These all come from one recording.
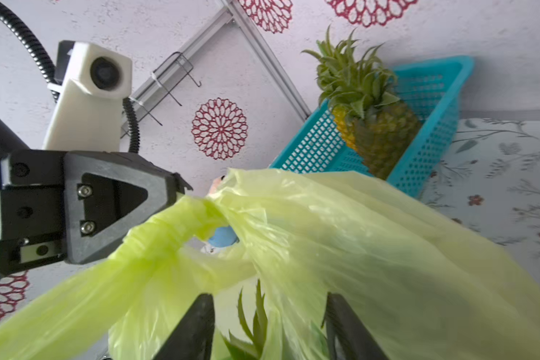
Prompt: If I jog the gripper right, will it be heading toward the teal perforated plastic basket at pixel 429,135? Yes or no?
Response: Yes.

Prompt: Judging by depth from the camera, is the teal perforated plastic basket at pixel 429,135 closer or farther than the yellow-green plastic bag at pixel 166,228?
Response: farther

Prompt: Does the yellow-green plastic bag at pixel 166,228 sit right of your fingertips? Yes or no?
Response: No.

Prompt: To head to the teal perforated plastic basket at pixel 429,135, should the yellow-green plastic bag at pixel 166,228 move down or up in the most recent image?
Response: up

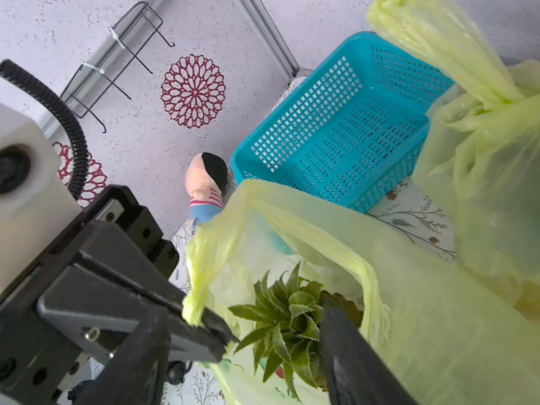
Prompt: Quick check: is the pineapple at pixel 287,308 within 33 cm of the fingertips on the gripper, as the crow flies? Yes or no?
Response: Yes.

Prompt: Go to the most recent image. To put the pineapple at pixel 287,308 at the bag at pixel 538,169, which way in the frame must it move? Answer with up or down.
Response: up

